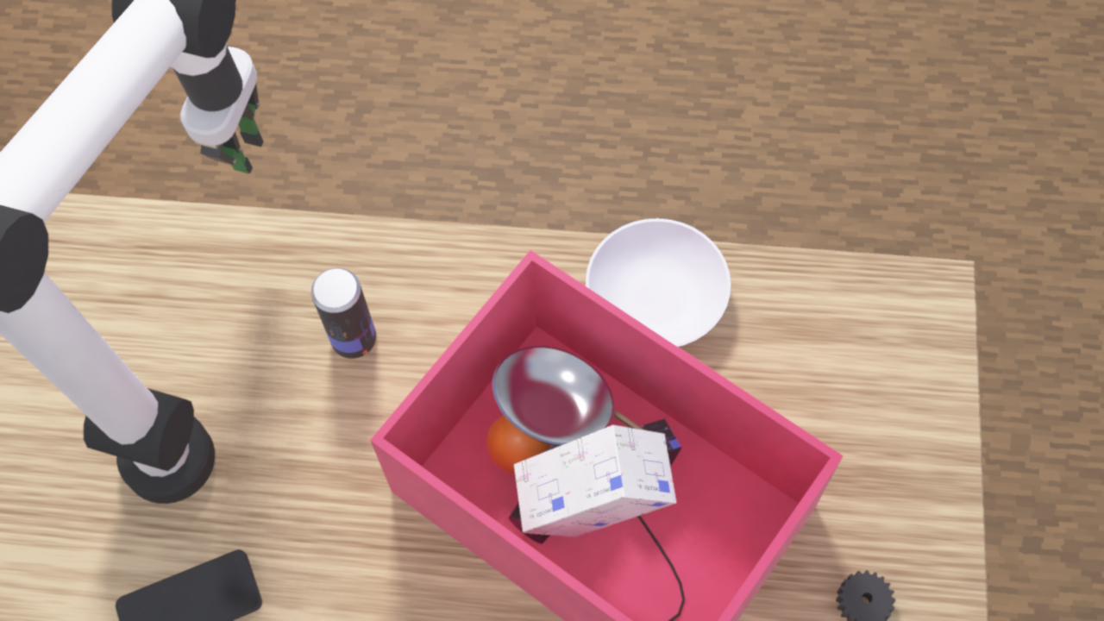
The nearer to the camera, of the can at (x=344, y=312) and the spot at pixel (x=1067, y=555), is the can at (x=344, y=312).
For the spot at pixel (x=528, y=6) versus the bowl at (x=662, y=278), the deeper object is the spot at pixel (x=528, y=6).
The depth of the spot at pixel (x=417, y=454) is 146 cm.
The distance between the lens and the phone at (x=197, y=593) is 144 cm.
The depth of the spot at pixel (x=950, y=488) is 148 cm.
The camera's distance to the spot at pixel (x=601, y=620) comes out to 130 cm.
